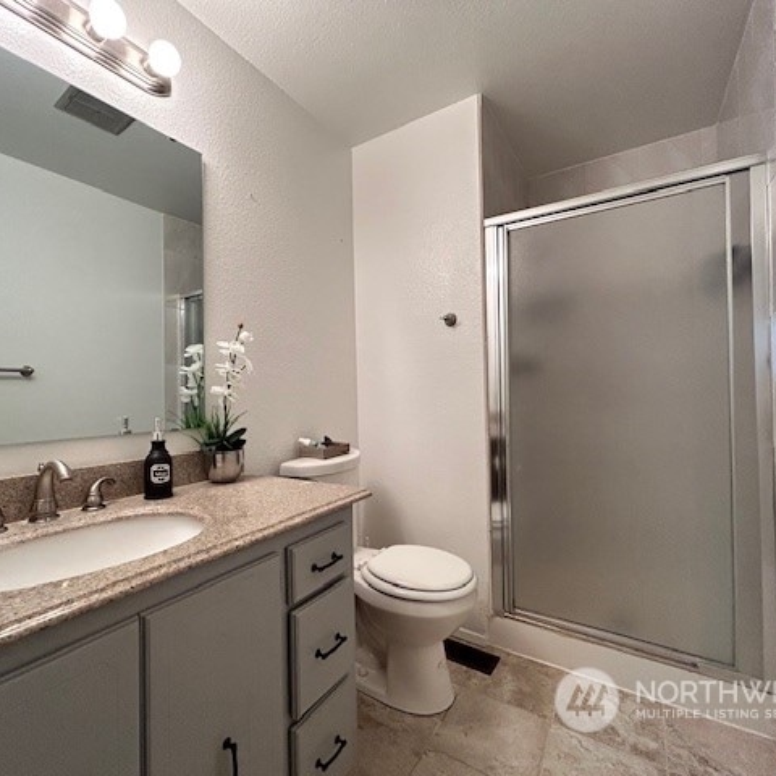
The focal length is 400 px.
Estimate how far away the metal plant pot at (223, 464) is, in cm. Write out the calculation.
Opposite edges: (206, 466), (244, 466)
Real span ≈ 12.0 cm
Span in pixels = 244 - 206 = 38 px
Distance from the camera = focal length * real span / span in pixels = 400 * 12.0 / 38 = 126.3 cm
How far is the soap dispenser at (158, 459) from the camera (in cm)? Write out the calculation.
Opposite edges: (158, 418), (158, 500)
Real span ≈ 22.4 cm
Span in pixels = 500 - 418 = 82 px
Distance from the camera = focal length * real span / span in pixels = 400 * 22.4 / 82 = 109.3 cm
